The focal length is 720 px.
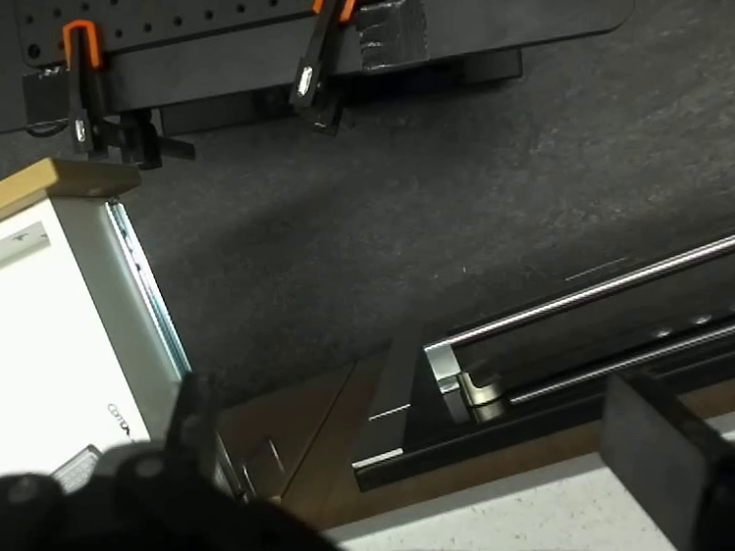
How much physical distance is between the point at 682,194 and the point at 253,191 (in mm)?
714

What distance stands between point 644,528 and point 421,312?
2.942 feet

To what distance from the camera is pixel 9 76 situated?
0.576m

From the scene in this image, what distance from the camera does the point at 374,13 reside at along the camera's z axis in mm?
536

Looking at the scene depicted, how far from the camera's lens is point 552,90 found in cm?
125.0

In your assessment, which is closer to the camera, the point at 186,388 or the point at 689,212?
the point at 186,388

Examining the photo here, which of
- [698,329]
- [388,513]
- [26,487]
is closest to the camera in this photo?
[26,487]

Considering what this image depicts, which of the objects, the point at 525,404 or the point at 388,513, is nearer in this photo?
the point at 388,513

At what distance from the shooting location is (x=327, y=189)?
4.302 feet

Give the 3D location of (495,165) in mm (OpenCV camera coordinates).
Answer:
(212, -187, 1275)

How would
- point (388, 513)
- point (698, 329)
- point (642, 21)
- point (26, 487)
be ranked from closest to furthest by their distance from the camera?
point (26, 487)
point (388, 513)
point (698, 329)
point (642, 21)

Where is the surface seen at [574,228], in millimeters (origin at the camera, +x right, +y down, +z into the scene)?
(340, -77, 1268)

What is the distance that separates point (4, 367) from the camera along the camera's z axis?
2.080 feet

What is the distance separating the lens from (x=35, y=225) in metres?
0.532

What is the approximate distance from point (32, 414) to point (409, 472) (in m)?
0.352

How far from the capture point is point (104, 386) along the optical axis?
0.624 metres

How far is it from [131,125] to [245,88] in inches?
4.97

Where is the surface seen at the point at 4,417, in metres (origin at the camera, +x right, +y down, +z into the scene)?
(-0.343, 0.134, 0.639)

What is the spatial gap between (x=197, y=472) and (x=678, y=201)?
125.3 cm

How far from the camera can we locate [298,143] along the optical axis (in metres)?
1.308

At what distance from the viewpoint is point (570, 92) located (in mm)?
1247

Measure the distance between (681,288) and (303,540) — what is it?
73.2 centimetres

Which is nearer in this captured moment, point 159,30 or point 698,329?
point 159,30
